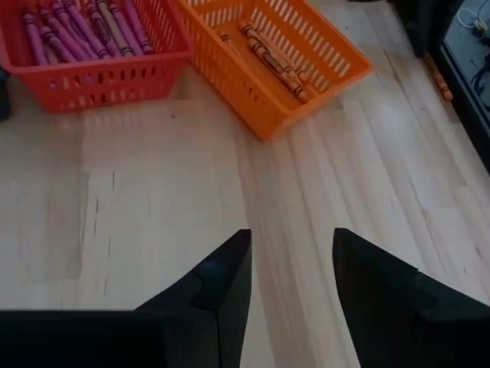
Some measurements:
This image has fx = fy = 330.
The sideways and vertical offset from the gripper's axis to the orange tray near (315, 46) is 0.038 m to the right and 0.069 m up.
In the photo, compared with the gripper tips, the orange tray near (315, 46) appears higher.
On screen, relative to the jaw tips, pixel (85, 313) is lower.
